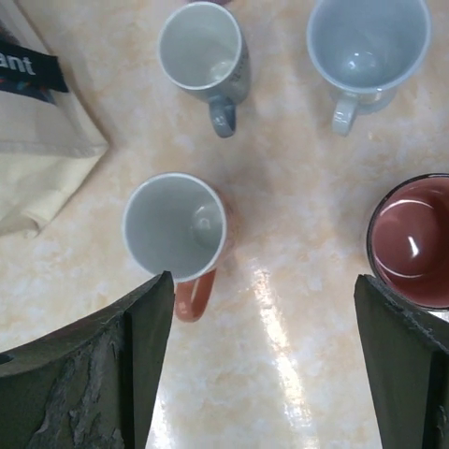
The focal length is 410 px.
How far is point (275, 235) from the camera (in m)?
0.389
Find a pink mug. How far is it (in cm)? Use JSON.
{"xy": [439, 236], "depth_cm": 35.6}
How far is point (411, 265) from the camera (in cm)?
36.3
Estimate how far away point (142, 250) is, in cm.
31.2
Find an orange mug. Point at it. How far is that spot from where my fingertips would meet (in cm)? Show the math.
Where the fingertips would meet: at (264, 283), depth ≈ 14.9 cm
Orange mug: at (180, 224), depth ≈ 37.8 cm
Forward = object depth - fingertip depth = 37.8 - 14.9 = 22.9 cm
Right of the fingertips ≈ -8.5 cm
Down from the fingertips ≈ -2.3 cm
Straight-line distance = √(forward² + right² + down²) = √(22.9² + (-8.5)² + (-2.3)²) = 24.5 cm
